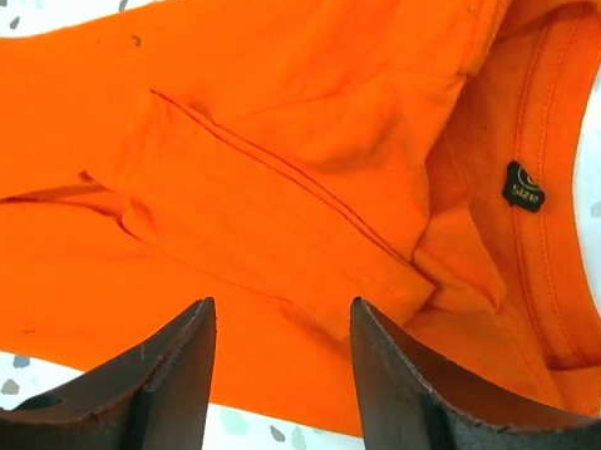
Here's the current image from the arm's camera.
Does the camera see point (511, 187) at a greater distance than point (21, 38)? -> No.
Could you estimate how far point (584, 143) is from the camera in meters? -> Estimated at 0.193 meters.
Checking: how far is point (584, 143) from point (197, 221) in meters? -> That's roughly 0.177 meters.
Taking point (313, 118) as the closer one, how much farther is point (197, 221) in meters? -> 0.043 meters more distance.
